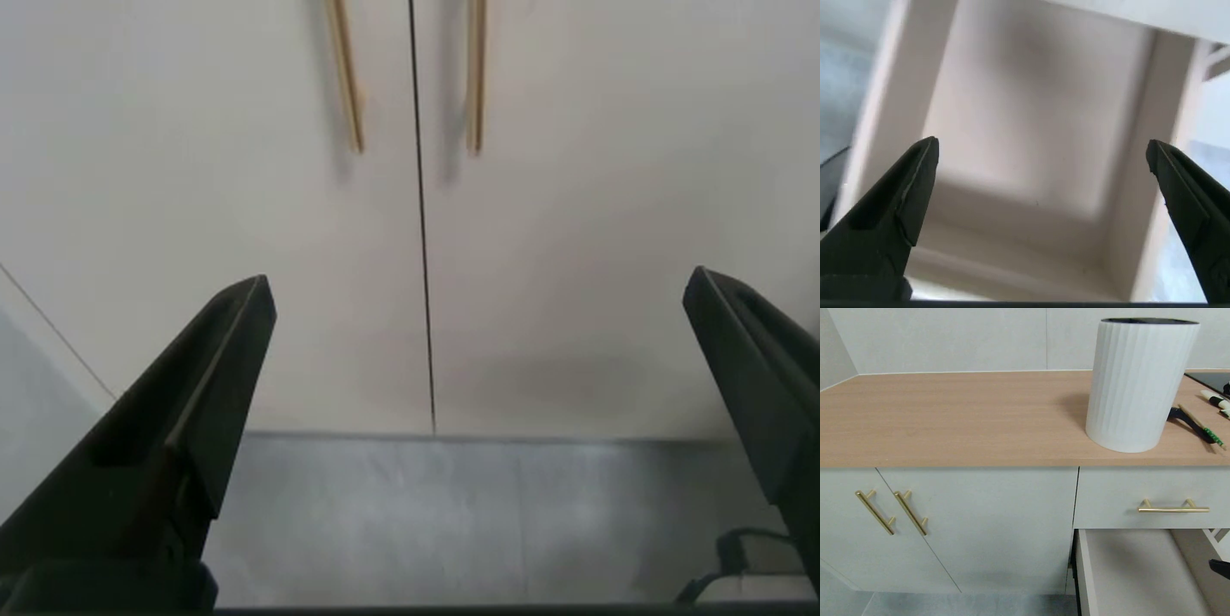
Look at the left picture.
In camera coordinates, the cabinet doors at <432, 201> has a depth of 17 inches.
Depth-wise, pixel <298, 571> exceeds pixel <356, 324> by 7 inches.
Measured from the camera, pixel <443, 374> is 24 inches away.
Pixel <189, 129> has a depth from the camera of 15 inches.
